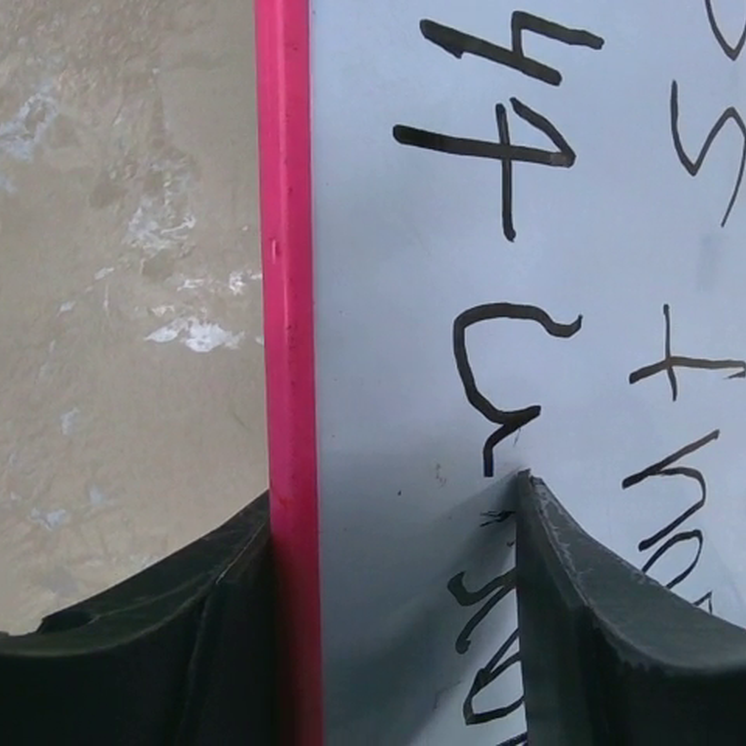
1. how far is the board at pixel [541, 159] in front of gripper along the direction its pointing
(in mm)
46 millimetres
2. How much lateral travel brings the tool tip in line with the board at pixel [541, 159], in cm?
2.8 centimetres to the right
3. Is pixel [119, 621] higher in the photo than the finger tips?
no
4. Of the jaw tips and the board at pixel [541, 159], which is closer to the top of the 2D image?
the board at pixel [541, 159]
